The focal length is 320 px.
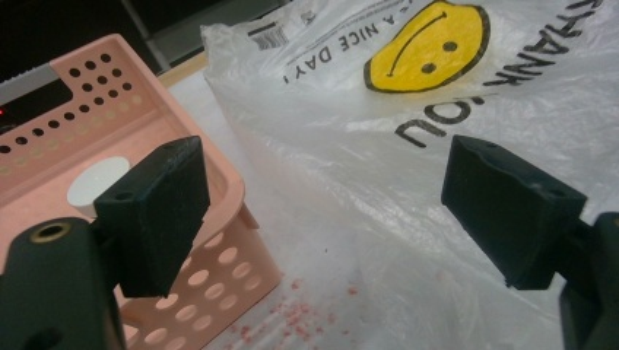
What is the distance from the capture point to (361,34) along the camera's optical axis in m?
0.31

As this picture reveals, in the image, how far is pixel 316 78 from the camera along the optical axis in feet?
1.05

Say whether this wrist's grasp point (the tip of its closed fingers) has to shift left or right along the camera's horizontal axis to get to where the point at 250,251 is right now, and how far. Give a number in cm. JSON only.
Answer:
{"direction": "left", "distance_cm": 3.2}

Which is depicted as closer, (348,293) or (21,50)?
(348,293)

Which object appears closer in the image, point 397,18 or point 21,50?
point 397,18

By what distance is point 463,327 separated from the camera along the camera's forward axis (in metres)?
0.15

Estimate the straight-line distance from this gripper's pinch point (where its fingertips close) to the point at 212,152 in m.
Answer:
0.06

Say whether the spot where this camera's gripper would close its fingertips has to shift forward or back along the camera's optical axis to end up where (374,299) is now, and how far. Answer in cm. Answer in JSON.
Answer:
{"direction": "forward", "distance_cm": 5.5}

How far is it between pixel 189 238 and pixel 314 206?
129mm

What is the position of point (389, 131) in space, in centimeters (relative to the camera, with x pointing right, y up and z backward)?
(6.0, 3.3, -24.3)

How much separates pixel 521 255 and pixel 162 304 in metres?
0.13

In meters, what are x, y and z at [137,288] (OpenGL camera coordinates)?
(-0.039, -0.026, -0.072)

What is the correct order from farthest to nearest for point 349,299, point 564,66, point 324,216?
1. point 564,66
2. point 324,216
3. point 349,299

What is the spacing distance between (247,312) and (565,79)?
10.86 inches

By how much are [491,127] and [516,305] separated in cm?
12.4

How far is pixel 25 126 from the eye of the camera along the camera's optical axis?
290mm

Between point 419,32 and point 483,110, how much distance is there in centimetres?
9.9

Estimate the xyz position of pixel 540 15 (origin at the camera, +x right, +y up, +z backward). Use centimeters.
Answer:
(21.8, 15.2, -29.7)

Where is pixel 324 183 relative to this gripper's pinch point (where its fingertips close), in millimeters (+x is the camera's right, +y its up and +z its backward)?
(6, -10, -116)

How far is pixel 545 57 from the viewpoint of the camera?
0.842 feet

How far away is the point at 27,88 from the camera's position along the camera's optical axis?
0.919 feet

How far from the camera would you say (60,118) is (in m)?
0.30

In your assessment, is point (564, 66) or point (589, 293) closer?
point (589, 293)

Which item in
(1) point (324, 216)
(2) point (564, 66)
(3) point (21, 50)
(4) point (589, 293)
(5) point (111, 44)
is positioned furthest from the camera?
(3) point (21, 50)

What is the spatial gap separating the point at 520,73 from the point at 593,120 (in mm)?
67

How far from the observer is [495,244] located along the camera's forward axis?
0.270 feet

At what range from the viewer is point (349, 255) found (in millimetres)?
183
